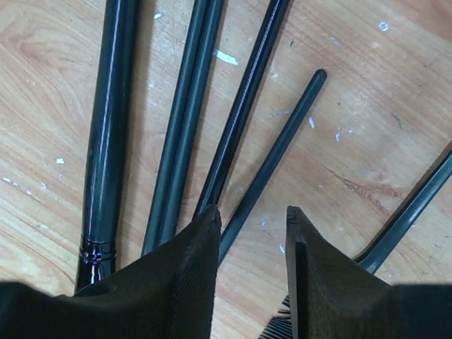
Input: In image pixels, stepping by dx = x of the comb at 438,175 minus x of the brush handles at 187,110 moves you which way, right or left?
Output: right
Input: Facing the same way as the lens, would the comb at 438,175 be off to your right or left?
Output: right
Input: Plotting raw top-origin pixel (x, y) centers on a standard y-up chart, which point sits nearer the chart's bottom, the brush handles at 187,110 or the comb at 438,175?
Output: the brush handles
